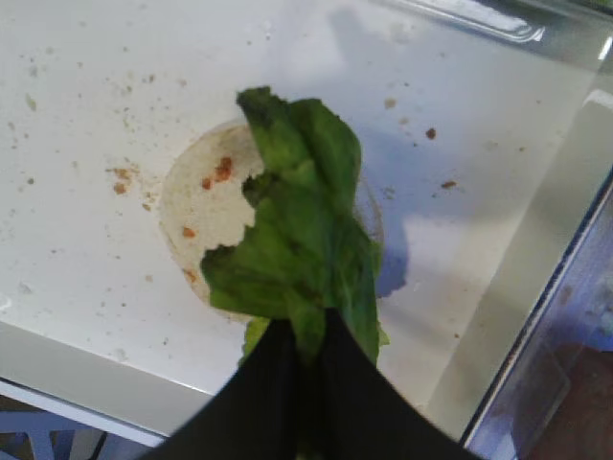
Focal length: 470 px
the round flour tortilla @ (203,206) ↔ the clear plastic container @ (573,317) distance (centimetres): 16
